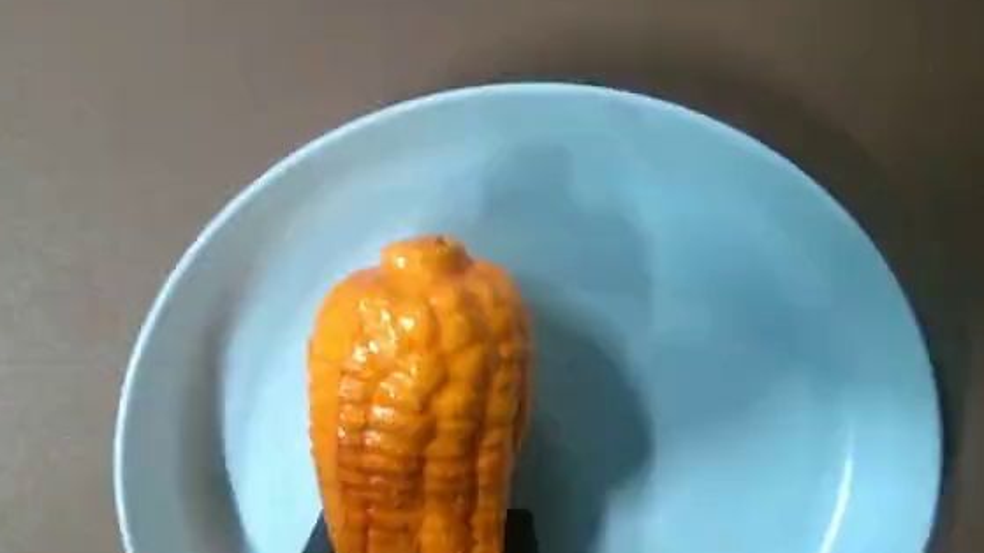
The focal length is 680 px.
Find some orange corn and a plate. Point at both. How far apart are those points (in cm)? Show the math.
Orange corn: at (419, 349), depth ≈ 11.5 cm
Plate: at (733, 451), depth ≈ 16.7 cm
Offset across the image ≈ 7.9 cm
Depth offset = 16.7 - 11.5 = 5.2 cm
Distance = √(offset across the image² + depth offset²) = √(7.9² + 5.2²) = 9.5 cm
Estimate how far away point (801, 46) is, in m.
0.147
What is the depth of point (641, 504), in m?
0.171
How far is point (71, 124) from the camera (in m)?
0.151
